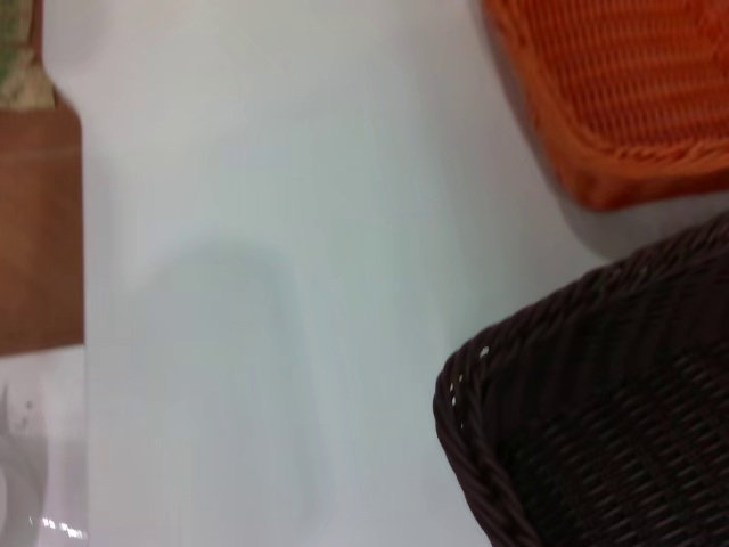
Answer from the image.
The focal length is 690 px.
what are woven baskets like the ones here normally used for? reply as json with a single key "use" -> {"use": "holding and storing small items"}
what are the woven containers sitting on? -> a white surface
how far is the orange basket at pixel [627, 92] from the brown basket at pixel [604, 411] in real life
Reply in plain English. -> I'd say 0.208 metres.
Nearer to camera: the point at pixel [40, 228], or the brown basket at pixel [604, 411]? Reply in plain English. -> That's the brown basket.
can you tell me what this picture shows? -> a slightly blurry view of a dark brown woven basket and an orange one on a white surface, with a brown area along the left edge.
